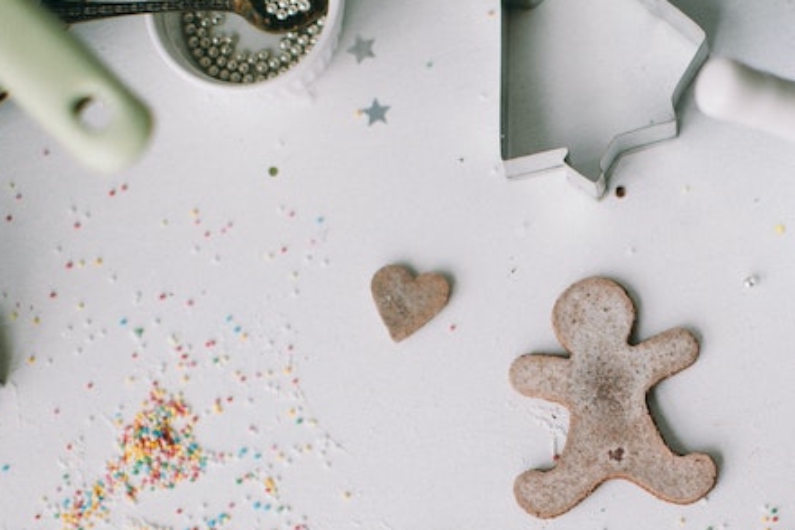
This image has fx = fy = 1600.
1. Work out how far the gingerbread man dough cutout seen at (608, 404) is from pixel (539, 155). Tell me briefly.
About 10.9 cm.
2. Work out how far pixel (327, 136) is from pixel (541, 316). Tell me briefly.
About 12.2 cm.
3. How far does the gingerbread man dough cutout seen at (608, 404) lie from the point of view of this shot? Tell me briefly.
68.7 cm from the camera.
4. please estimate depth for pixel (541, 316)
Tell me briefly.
Maybe 69.3 cm.
